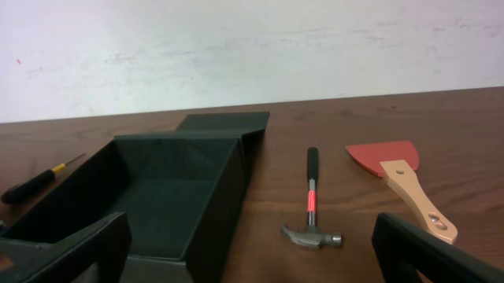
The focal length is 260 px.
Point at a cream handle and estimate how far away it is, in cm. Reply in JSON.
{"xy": [399, 178], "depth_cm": 32.0}
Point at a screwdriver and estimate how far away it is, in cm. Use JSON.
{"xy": [25, 189], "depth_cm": 41.6}
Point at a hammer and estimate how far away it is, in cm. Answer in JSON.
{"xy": [312, 239], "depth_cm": 26.8}
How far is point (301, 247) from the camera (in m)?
0.273
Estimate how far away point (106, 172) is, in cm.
36.9
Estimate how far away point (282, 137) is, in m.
0.473
